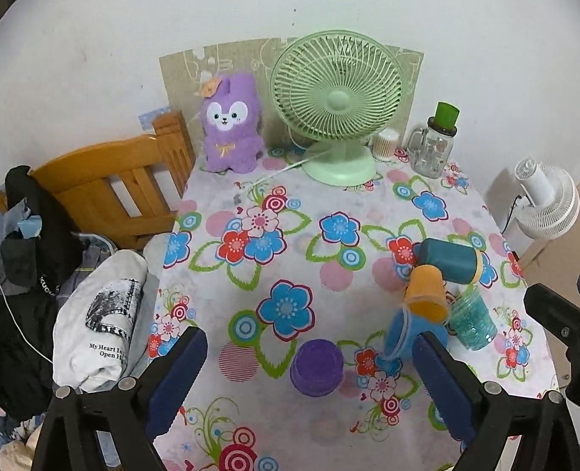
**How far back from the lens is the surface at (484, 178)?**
Depth: 73.5 centimetres.

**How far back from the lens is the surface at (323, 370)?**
Depth: 24.4 centimetres.

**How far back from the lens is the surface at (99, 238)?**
Depth: 75.5 centimetres.

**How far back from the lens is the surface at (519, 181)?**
Depth: 56.6 centimetres.

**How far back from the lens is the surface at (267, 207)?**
Depth: 50.9 centimetres.

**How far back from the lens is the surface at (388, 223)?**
Depth: 47.4 centimetres.

